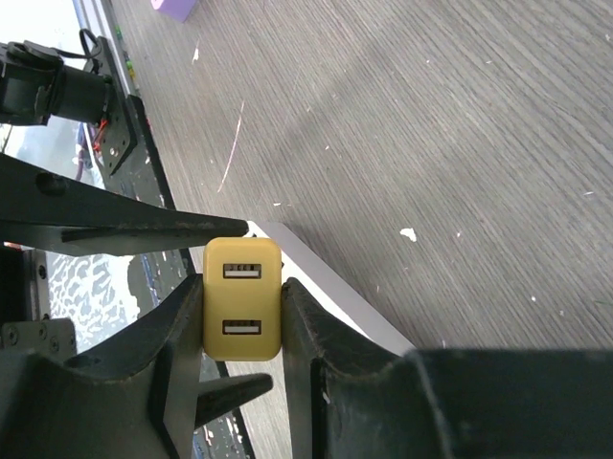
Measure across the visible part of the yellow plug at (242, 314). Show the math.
Real size ≈ 3.9 cm
Edge pixels: (242, 237), (242, 360)
Size in the image = 360 - 237 = 123 px
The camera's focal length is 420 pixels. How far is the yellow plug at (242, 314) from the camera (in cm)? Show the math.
Distance = focal length * real size / size in the image = 420 * 3.9 / 123 = 13.3 cm
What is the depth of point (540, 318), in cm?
18.6
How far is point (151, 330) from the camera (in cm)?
9.3
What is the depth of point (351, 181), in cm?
26.4
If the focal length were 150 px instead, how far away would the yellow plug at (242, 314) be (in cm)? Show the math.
Distance = focal length * real size / size in the image = 150 * 3.9 / 123 = 4.8 cm
